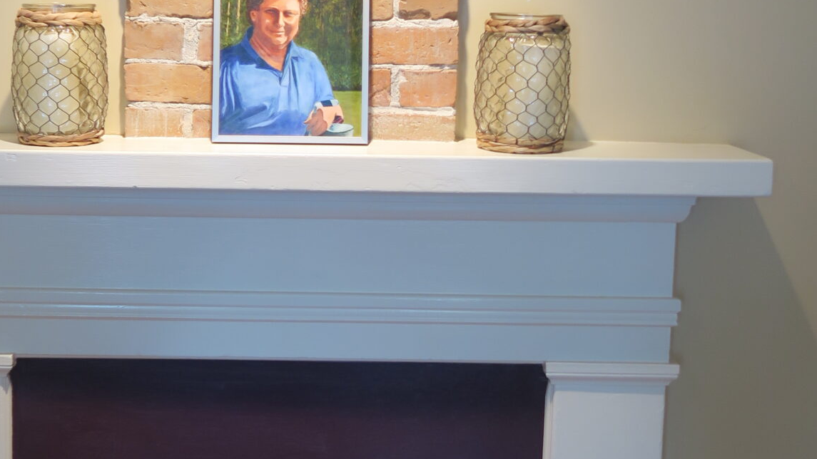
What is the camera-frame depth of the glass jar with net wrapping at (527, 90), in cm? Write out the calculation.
Edges: (520, 14), (520, 152)
True size across the line of sight ≈ 21.3 cm
Size in pixels = 152 - 14 = 138 px
Focal length ≈ 1230 px
Depth = focal length * true size / size in pixels = 1230 * 21.3 / 138 = 189.8 cm
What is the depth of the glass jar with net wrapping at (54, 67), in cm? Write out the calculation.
Edges: (59, 5), (59, 146)
True size across the line of sight ≈ 21.5 cm
Size in pixels = 146 - 5 = 141 px
Depth = focal length * true size / size in pixels = 1230 * 21.5 / 141 = 187.6 cm
